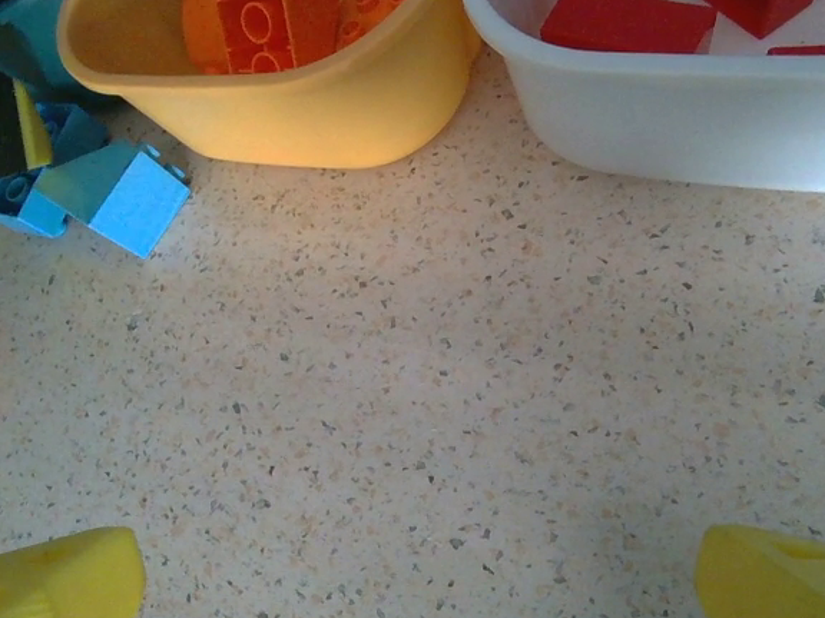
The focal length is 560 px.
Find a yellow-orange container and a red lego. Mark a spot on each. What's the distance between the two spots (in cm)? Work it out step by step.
Yellow-orange container: pixel (364, 106), depth ≈ 18.2 cm
Red lego: pixel (630, 26), depth ≈ 16.8 cm
Offset in the image plane ≈ 8.4 cm
Depth offset = 18.2 - 16.8 = 1.4 cm
Total distance = √(offset in the image plane² + depth offset²) = √(8.4² + 1.4²) = 8.5 cm
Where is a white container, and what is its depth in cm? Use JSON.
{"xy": [739, 116], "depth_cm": 13.4}
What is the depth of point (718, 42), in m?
0.190
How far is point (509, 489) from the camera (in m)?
0.172
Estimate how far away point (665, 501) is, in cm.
15.7
